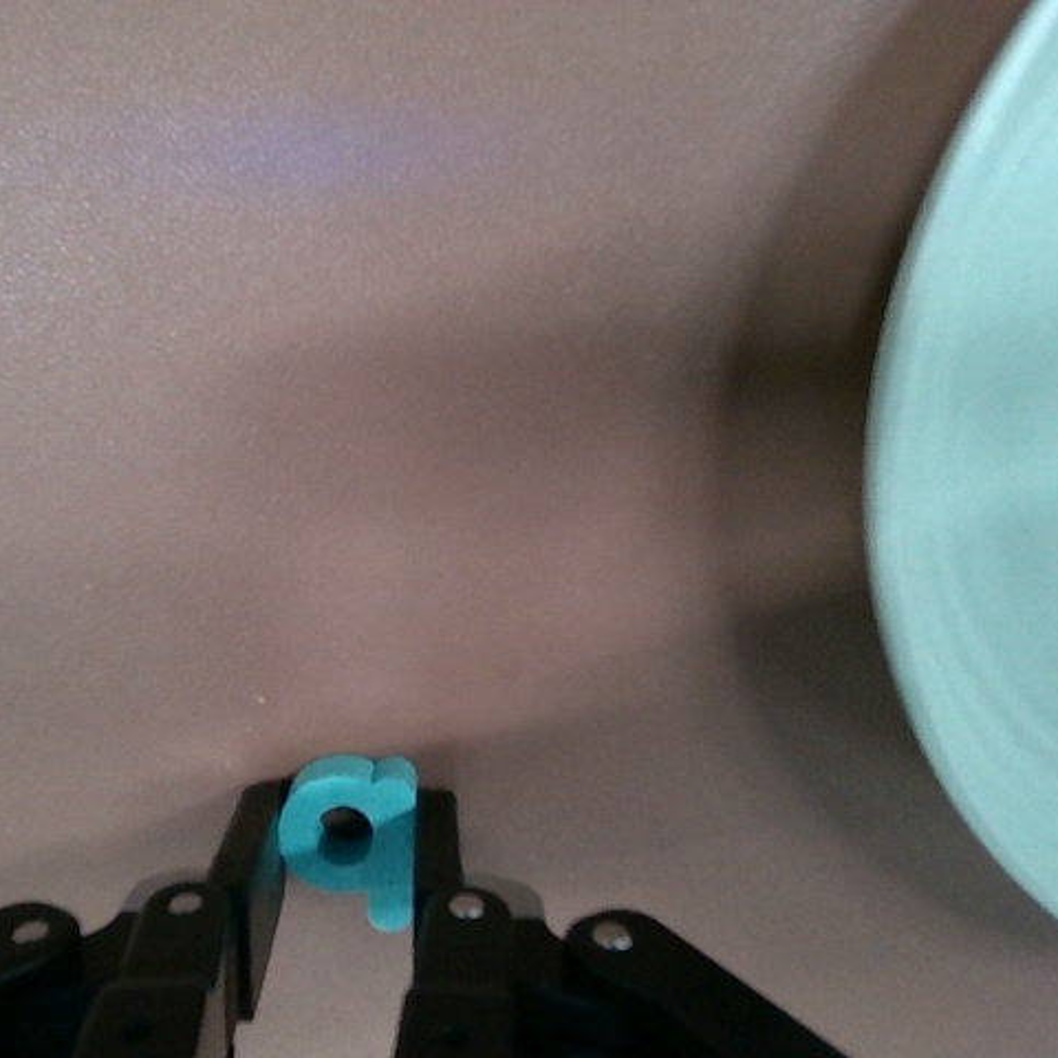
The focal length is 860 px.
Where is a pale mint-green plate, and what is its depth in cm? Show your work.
Position in the image: (988, 428)
Edge pixels: (988, 78), (988, 845)
Span in the image = 845 − 78 = 767 px
True span ≈ 10.4 cm
Depth = focal length × true span ÷ span in the image = 860 × 10.4 ÷ 767 = 11.7 cm
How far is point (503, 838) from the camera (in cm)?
15.7
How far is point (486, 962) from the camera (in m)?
0.10
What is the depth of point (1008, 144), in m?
0.11
